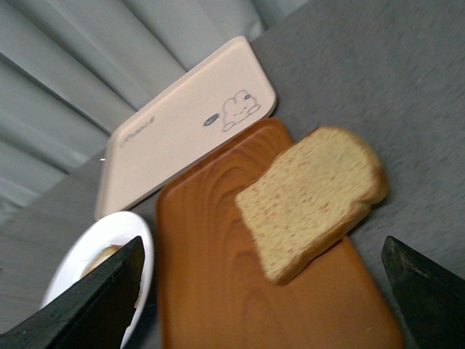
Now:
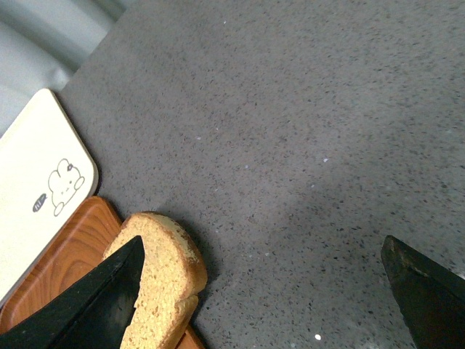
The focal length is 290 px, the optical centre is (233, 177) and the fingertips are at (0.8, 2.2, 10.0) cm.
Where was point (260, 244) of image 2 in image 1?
[448, 185]
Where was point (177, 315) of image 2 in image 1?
[350, 212]
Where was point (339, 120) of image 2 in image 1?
out of view
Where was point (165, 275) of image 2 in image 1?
[346, 177]
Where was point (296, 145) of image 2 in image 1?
out of view
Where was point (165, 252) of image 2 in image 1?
[352, 158]
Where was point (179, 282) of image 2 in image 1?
[362, 184]
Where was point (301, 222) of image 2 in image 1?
out of view
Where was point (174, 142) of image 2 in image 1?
[364, 88]
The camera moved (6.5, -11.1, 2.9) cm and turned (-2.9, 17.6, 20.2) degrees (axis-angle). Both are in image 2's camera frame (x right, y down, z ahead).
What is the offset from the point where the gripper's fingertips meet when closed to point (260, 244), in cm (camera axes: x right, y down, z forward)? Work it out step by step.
In image 1: (448, 185)
Lens distortion: small
Corrected for the turn = (448, 185) rotated by (2.9, -17.6, -20.2) degrees = (324, 121)
Parallax in y = 121 - 244 = -123 px
Pixels from centre = 121 - 177 = -56 px
Depth = (focal length * move down - pixels from centre * move ahead) / parallax = (290 * (-11.1) - (-56) * 2.9) / (-123) = (-3219 - (-162.4)) / (-123) = -3056.6 / (-123) = 24.9 cm
Right of the camera = (x - centre x) * depth / focal length = (260 - 233) * 24.9 / 290 = 2.3 cm
Down from the camera = (y - centre y) * depth / focal length = (244 - 177) * 24.9 / 290 = 5.8 cm
From the fingertips = (right, down, depth) - fingertips = (2.3, 5.8, 24.9) - (0.8, 2.2, 10.0) = (1.5, 3.6, 14.9) cm
Would the fingertips close on that exact spot? no
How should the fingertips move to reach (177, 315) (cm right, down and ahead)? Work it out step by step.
In image 1: (350, 212)
Lens distortion: small
Corrected for the turn = (350, 212) rotated by (2.9, -17.6, -20.2) degrees = (259, 171)
Parallax in y = 171 - 315 = -144 px
Pixels from centre = 171 - 177 = -6 px
Depth = (focal length * move down - pixels from centre * move ahead) / parallax = (290 * (-11.1) - (-6) * 2.9) / (-144) = (-3219 - (-17.4)) / (-144) = -3201.6 / (-144) = 22.2 cm
Right of the camera = (x - centre x) * depth / focal length = (177 - 233) * 22.2 / 290 = -4.3 cm
Down from the camera = (y - centre y) * depth / focal length = (315 - 177) * 22.2 / 290 = 10.6 cm
From the fingertips = (right, down, depth) - fingertips = (-4.3, 10.6, 22.2) - (0.8, 2.2, 10.0) = (-5.1, 8.4, 12.2) cm
Would the fingertips close on that exact spot? no
